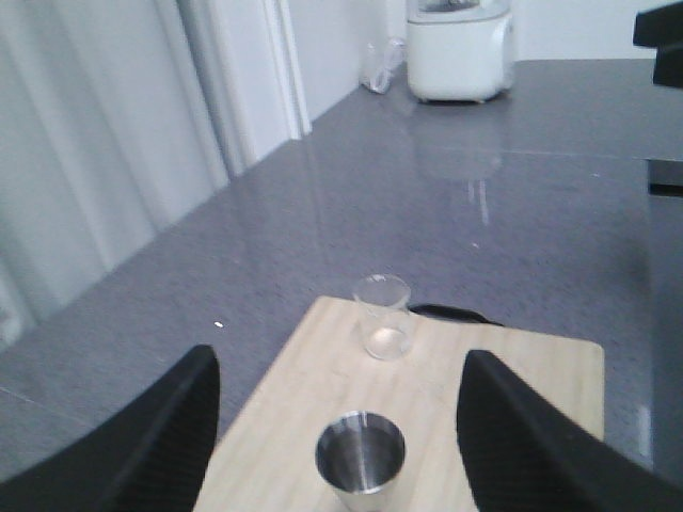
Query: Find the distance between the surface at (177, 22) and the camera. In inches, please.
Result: About 29.8 in.
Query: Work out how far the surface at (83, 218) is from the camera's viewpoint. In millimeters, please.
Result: About 669 mm.
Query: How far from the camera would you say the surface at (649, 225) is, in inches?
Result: About 25.5 in.
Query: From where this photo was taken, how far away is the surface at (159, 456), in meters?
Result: About 0.081 m.
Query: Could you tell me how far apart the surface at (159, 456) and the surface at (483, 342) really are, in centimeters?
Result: About 43.7 cm.
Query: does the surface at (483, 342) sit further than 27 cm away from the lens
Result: Yes.
